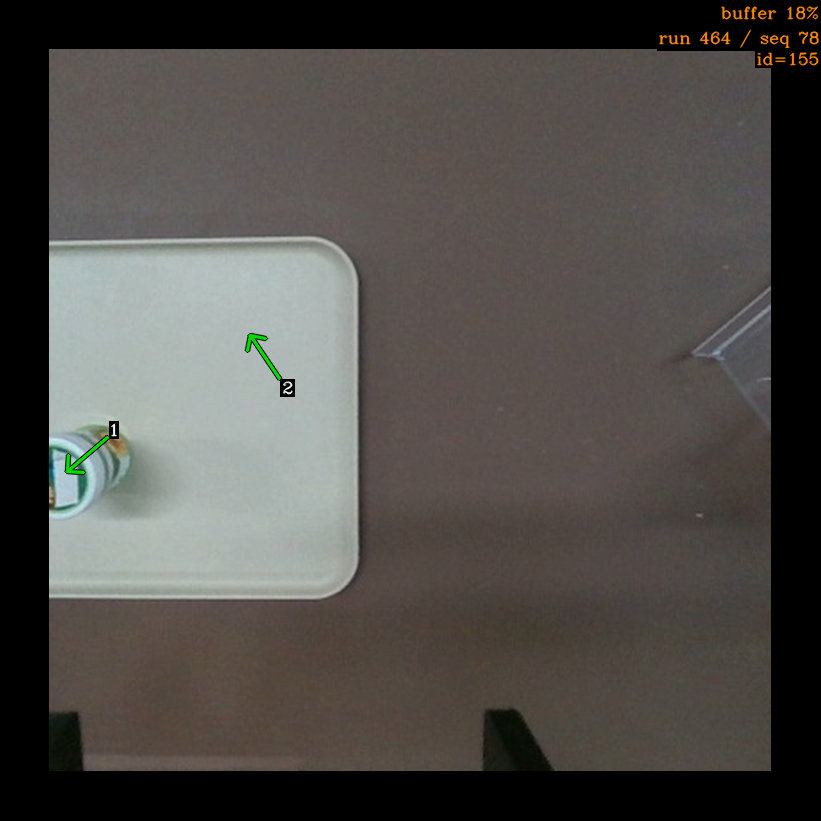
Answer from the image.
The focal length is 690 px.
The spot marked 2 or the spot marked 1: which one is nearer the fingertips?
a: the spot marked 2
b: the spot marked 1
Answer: b: the spot marked 1
